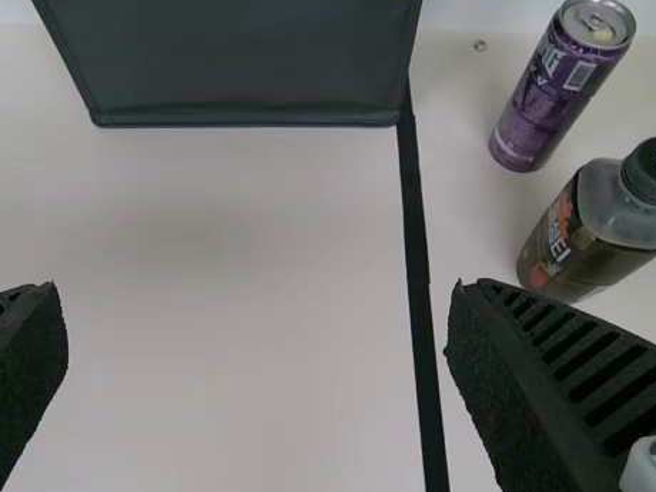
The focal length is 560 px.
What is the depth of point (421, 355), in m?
0.443
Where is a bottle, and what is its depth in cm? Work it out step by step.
Location: (612, 218)
Edges: (577, 171), (640, 266)
Size in the image = sqrt((640 - 577)^2 + (266 - 171)^2) = 114 px
Real size: about 7.6 cm
Depth = focal length * real size / size in the image = 560 * 7.6 / 114 = 37.3 cm
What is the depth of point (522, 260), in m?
0.463
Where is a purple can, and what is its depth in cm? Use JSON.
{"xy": [589, 33], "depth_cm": 39.1}
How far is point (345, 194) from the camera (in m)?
0.505
